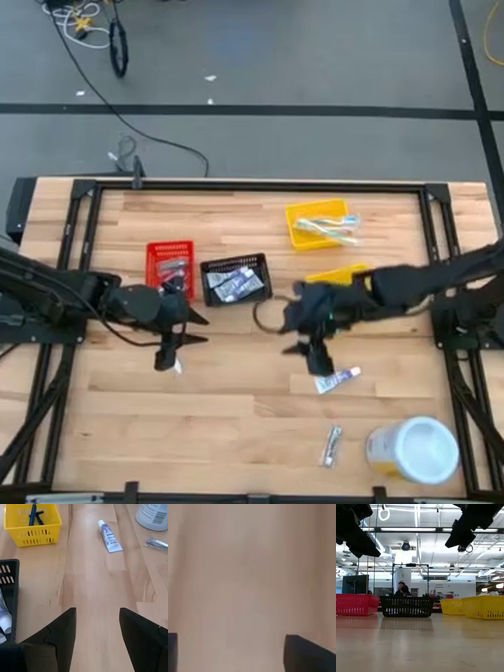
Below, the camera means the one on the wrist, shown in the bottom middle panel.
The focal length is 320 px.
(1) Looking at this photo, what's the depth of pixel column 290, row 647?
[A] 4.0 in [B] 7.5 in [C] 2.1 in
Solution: A
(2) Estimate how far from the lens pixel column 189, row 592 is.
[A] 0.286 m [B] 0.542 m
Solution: A
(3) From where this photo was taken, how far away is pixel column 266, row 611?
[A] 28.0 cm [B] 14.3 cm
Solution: A
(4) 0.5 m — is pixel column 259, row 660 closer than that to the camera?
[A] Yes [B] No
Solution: A
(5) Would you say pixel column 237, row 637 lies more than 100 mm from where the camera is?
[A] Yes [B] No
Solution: A
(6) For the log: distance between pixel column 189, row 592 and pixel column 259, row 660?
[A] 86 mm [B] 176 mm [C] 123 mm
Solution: A
